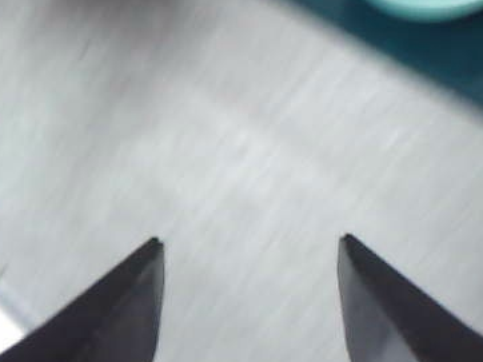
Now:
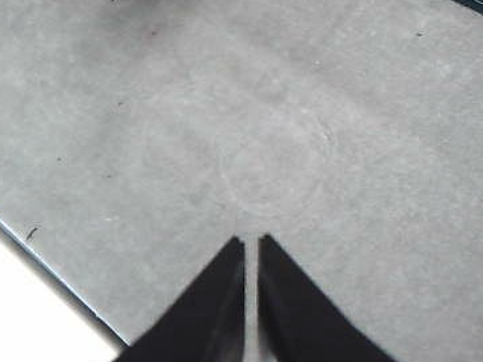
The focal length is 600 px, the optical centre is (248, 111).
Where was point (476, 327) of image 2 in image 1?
out of view
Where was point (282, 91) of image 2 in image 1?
[244, 147]
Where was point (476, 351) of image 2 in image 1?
out of view
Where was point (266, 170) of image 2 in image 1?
[227, 222]
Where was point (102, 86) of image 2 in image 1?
[72, 133]
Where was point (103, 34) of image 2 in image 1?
[75, 82]
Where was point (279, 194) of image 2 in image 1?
[239, 245]
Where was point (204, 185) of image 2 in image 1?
[169, 234]
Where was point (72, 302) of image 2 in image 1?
hidden
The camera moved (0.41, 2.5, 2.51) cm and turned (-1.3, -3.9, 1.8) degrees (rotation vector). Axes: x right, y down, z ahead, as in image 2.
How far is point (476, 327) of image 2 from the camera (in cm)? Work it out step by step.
Match in image 1: out of view, so can't triangulate
Estimated depth ~ 27.5 cm
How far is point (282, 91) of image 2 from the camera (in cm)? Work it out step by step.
Match in image 1: (244, 147)
Lens distortion: small
With the camera's turn undone = (244, 147) rotated by (1.3, 3.9, -1.8) degrees = (286, 133)
Shift in y = 133 - 91 = 42 px
Pixels from centre = 133 - 111 = 22 px
Depth = (focal length * move down - pixels from centre * move ahead) / shift = (600 * 2.5 - 22 * 2.51) / 42 = (1500 - 55.22) / 42 = 1444.78 / 42 = 34.4 cm
